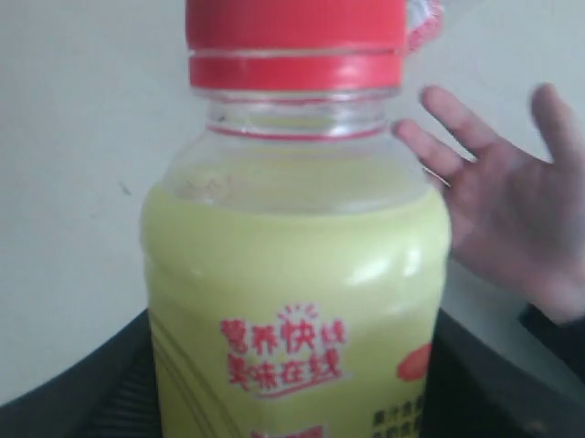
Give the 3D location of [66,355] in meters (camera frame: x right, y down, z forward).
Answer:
(-0.176, 0.121, 0.357)

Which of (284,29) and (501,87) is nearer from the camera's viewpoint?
(284,29)

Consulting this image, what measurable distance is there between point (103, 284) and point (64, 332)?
4.6 centimetres

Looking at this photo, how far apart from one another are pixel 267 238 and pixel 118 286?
33.3 centimetres

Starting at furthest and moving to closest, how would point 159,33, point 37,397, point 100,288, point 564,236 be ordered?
point 159,33
point 100,288
point 564,236
point 37,397

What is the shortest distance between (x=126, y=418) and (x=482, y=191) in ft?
0.878

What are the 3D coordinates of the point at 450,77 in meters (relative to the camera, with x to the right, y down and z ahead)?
(0.149, -0.117, 0.424)

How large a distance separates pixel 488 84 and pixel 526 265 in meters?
0.203

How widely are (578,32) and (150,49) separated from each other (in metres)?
0.408

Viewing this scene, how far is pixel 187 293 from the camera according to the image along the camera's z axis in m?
0.076

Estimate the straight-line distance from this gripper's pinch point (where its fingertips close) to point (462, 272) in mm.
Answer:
314

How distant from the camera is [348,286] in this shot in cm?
7.2

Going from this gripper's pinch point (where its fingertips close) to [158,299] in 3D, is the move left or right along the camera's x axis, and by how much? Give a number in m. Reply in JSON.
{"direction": "left", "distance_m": 0.026}

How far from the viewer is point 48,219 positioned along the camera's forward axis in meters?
0.374

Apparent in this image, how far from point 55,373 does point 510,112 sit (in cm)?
45.0

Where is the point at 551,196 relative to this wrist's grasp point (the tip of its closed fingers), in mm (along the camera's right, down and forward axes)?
(151, -37, 146)

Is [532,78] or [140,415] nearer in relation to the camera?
[140,415]

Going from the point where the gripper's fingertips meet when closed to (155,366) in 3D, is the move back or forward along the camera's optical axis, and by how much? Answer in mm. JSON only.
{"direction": "back", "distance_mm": 28}

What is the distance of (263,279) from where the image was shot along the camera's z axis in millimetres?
71

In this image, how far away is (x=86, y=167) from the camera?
1.258 ft

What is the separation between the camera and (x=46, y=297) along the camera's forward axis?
36.4 centimetres

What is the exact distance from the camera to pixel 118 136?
0.390 m

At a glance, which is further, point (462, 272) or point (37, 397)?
point (462, 272)

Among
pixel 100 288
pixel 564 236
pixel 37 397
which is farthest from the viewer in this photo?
pixel 100 288

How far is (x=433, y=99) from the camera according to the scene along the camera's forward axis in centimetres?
28.4

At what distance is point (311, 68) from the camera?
0.076 m

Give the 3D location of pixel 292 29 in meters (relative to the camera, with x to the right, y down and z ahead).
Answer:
(0.000, -0.028, 0.075)
